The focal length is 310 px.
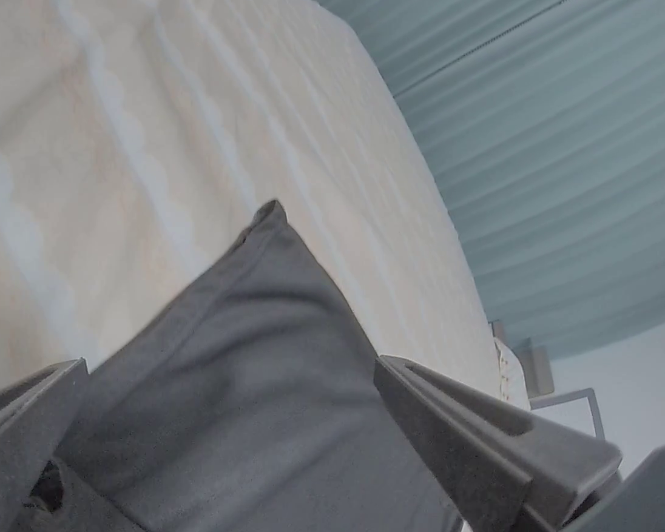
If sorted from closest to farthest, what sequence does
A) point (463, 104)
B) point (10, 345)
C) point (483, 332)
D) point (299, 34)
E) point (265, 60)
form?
1. point (10, 345)
2. point (265, 60)
3. point (299, 34)
4. point (483, 332)
5. point (463, 104)

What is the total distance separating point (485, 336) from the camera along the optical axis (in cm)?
116.9

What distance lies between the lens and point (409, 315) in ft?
1.459

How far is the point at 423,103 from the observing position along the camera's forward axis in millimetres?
1378

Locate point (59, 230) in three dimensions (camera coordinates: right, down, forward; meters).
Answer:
(-0.112, -0.011, 0.098)

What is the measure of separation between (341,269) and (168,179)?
0.612 feet

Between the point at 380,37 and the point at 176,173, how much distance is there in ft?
5.066

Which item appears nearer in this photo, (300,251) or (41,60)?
(41,60)

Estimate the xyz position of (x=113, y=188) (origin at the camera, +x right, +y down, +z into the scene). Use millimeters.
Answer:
(-105, -36, 124)

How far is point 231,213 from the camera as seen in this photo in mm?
195

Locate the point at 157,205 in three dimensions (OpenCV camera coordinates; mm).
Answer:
(-91, -30, 146)

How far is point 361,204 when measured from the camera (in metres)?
0.403

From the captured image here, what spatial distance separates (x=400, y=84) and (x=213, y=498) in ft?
5.267

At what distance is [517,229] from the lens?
1.547 m

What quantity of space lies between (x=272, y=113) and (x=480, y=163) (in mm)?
1433

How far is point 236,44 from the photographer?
261 millimetres

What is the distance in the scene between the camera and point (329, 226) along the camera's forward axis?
30.8cm

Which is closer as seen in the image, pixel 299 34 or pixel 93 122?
pixel 93 122

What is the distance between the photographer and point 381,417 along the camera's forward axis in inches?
11.85

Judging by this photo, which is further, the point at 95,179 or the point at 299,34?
the point at 299,34

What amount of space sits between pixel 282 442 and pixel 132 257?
5.48 inches

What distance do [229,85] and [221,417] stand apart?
0.813ft

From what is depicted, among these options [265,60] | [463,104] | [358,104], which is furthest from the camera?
[463,104]
